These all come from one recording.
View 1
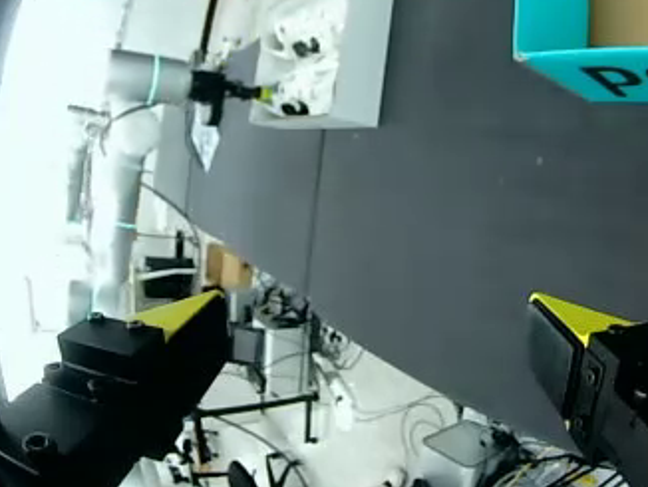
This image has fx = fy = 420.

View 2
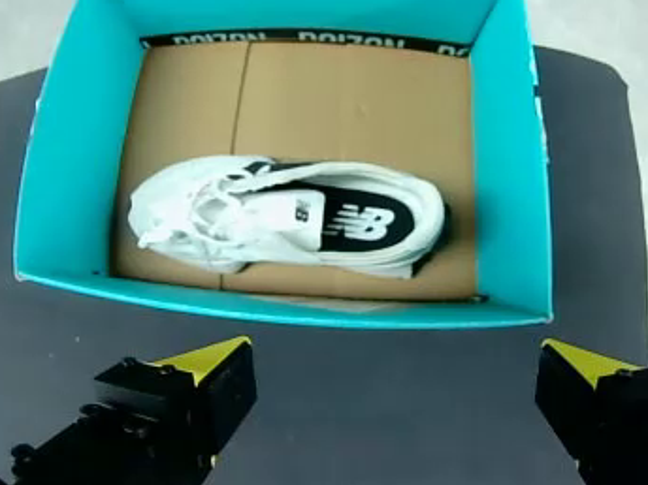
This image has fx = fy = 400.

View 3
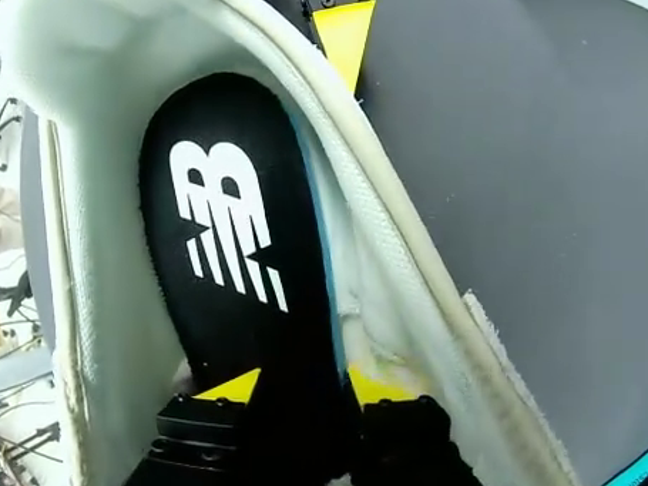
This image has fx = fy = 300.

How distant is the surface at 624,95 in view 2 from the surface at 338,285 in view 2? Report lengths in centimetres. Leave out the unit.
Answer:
43.3
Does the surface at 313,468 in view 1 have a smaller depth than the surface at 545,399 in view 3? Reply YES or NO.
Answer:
NO
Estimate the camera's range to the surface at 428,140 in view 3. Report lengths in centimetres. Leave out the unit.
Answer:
11.6
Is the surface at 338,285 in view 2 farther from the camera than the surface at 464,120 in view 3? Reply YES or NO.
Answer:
YES
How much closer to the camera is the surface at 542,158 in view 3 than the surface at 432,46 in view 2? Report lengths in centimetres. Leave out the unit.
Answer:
27.4
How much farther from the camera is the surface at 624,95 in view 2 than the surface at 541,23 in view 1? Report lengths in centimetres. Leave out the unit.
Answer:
7.1
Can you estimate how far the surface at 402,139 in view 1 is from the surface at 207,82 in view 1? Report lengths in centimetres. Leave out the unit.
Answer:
43.3
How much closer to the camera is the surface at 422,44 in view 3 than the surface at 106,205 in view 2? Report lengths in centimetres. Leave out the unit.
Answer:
27.8
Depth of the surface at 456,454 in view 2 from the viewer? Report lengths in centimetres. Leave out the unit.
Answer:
36.8
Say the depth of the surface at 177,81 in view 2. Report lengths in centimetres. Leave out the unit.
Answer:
41.3
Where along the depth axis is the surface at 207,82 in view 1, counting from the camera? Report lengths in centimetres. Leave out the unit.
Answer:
80.7
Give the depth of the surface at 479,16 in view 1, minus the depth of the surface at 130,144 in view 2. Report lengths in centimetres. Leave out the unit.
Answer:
9.1
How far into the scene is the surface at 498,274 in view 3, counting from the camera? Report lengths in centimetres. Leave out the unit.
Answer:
11.2
